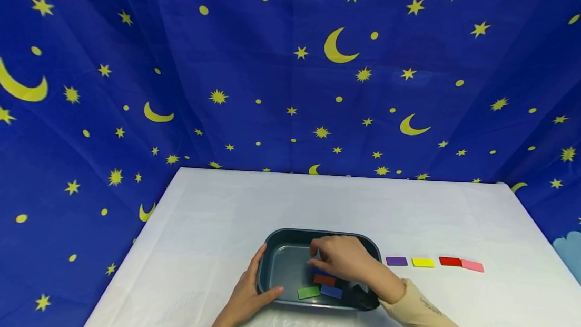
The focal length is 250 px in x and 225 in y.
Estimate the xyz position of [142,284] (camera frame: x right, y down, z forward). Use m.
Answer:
(-0.312, 0.283, 0.529)

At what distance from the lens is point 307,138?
2.199 ft

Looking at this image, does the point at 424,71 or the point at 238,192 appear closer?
the point at 424,71

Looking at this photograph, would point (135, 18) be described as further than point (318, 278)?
No

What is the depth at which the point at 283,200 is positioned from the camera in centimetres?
69.4

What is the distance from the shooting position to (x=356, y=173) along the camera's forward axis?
0.753 metres

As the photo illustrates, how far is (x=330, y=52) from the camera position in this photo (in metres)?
0.489

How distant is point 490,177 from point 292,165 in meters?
0.585

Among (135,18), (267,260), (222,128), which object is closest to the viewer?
(135,18)

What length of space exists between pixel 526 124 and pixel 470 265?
1.289 feet

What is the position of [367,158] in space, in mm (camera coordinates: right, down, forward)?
(219, -17, 702)

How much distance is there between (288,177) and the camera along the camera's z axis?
0.763m

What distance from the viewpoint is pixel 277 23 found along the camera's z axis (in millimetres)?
456

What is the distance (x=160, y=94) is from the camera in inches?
23.20

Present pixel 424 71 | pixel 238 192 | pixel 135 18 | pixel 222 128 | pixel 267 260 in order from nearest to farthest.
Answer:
pixel 135 18, pixel 424 71, pixel 267 260, pixel 222 128, pixel 238 192

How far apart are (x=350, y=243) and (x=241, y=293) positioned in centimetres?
23.0

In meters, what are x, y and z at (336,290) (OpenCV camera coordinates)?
(0.095, 0.292, 0.510)

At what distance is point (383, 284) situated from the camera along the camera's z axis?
0.374 meters

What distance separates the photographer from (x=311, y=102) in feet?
1.927

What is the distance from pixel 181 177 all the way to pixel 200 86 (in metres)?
0.346

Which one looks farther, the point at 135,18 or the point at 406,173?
the point at 406,173

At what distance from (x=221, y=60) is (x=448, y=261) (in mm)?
693

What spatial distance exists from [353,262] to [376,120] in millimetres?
375
